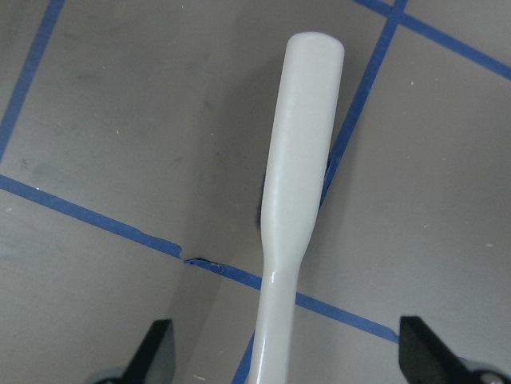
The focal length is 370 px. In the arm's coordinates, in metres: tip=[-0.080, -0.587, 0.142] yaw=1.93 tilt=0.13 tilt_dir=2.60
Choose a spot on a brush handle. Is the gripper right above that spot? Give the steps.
Brush handle: pixel (314, 55)
Going straight down, the gripper lands at: (264, 280)
Offset right in the image: about 0.036 m
Offset up in the image: about 0.144 m
Image right, in the arm's axes = (cos(yaw), sin(yaw)) = (cos(1.93), sin(1.93)) = (-0.352, 0.936)
Image up, in the arm's axes = (-sin(yaw), cos(yaw)) = (-0.936, -0.352)
Move = offset right * image right + offset up * image up = 0.036 * (-0.352, 0.936) + 0.144 * (-0.936, -0.352) = (-0.147, -0.017) m
New position = tip + move = (-0.080, -0.587) + (-0.147, -0.017) = (-0.227, -0.604) m
Distance to move = sqrt((-0.147)^2 + (-0.017)^2) = 0.148 m
Lined up (within 0.02 m)? 0.148 >= 0.02, so no
